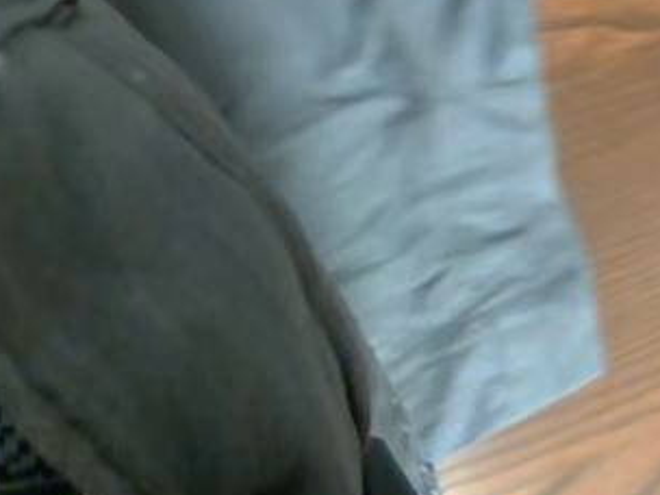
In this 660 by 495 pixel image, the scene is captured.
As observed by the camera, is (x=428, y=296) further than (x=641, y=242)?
No

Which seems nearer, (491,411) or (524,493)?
(491,411)

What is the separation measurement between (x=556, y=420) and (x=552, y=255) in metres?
0.078

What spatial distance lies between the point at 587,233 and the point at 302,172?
0.133 meters

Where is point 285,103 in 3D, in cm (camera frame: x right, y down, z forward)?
(-1.6, -5.2, 25.2)

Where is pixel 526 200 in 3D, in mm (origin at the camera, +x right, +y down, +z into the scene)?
(82, -20, 293)

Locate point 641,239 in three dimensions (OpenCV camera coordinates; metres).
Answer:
(0.140, -0.004, 0.317)

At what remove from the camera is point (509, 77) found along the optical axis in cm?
28.0

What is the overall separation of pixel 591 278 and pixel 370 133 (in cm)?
12.4

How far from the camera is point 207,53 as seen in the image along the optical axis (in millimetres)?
240

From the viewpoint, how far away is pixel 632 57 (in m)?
0.297

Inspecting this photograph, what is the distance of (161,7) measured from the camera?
0.233 m

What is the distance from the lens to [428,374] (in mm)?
287

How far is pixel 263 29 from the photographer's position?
24.4 cm

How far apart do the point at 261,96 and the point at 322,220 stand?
2.00 inches

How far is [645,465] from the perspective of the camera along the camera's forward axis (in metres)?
0.345

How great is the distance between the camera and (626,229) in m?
0.314

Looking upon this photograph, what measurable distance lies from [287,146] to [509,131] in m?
0.093

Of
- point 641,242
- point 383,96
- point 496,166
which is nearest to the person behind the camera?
point 383,96

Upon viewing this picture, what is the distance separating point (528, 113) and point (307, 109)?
0.094 meters

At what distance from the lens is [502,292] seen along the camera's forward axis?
296 mm

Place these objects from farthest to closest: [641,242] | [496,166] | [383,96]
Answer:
[641,242] > [496,166] > [383,96]

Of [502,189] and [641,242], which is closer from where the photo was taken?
[502,189]
